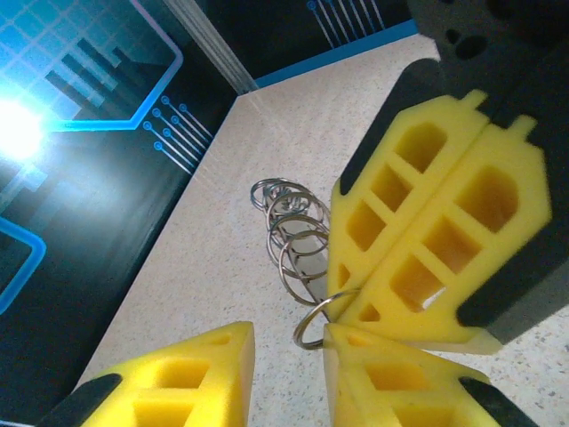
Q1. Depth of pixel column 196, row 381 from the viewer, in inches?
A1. 2.8 inches

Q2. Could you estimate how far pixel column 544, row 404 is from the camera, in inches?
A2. 9.1 inches

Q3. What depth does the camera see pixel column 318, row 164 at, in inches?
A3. 20.3 inches

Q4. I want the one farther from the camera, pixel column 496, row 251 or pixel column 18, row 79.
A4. pixel column 18, row 79

